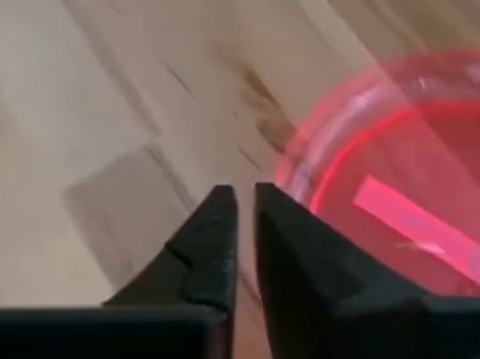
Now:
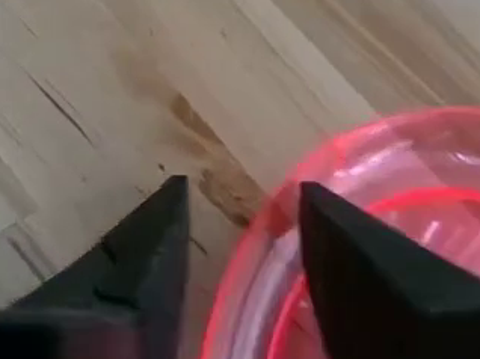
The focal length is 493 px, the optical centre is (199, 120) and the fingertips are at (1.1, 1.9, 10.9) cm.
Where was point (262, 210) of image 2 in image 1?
[292, 145]
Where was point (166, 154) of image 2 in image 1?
[240, 107]
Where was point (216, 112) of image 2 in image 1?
[273, 79]
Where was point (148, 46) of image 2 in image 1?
[236, 38]
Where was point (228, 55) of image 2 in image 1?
[286, 40]
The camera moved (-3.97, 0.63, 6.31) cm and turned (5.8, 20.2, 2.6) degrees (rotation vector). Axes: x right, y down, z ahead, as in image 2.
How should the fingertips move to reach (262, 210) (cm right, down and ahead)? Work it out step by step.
In image 1: (292, 145)
Lens distortion: small
Without the rotation = (292, 145) rotated by (-5.8, -20.2, -2.6) degrees = (119, 195)
Parallax in x = 119 - 262 = -143 px
Pixels from centre = 119 - 199 = -80 px
Depth = (focal length * move right - pixels from centre * move ahead) / parallax = (493 * (-3.97) - (-80) * 6.31) / (-143) = (-1957.21 - (-504.8)) / (-143) = -1452.41 / (-143) = 10.2 cm
Right of the camera = (x - centre x) * depth / focal length = (262 - 199) * 10.2 / 493 = 1.3 cm
Down from the camera = (y - centre y) * depth / focal length = (210 - 120) * 10.2 / 493 = 1.9 cm
Offset = (right, down, depth) - fingertips = (1.3, 1.9, 10.2) - (1.1, 1.9, 10.9) = (0.2, 0.0, -0.7) cm
Would the fingertips close on that exact spot? yes
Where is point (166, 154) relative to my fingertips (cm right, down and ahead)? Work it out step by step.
In image 1: (240, 107)
Lens distortion: small
Without the rotation = (240, 107) rotated by (-5.8, -20.2, -2.6) degrees = (63, 160)
Parallax in x = 63 - 166 = -103 px
Pixels from centre = 63 - 199 = -136 px
Depth = (focal length * move right - pixels from centre * move ahead) / parallax = (493 * (-3.97) - (-136) * 6.31) / (-103) = (-1957.21 - (-858.16)) / (-103) = -1099.05 / (-103) = 10.7 cm
Right of the camera = (x - centre x) * depth / focal length = (166 - 199) * 10.7 / 493 = -0.7 cm
Down from the camera = (y - centre y) * depth / focal length = (154 - 120) * 10.7 / 493 = 0.7 cm
Offset = (right, down, depth) - fingertips = (-0.7, 0.7, 10.7) - (1.1, 1.9, 10.9) = (-1.8, -1.2, -0.2) cm
Would the fingertips close on that exact spot? maybe
